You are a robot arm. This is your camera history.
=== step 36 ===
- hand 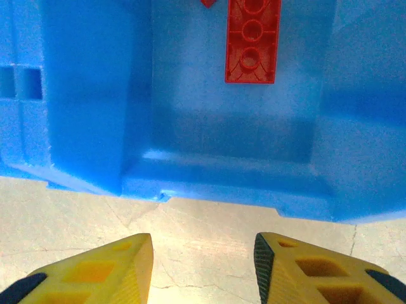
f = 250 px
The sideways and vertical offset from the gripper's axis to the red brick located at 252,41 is 3.1 centimetres to the right and 6.6 centimetres up.
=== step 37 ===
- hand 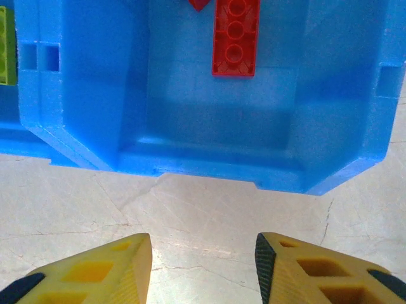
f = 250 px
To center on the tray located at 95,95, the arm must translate left.
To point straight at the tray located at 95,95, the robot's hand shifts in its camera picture up.
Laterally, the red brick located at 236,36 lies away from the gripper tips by 2.4 centimetres to the right.
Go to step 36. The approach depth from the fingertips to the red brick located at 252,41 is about 10.3 centimetres.
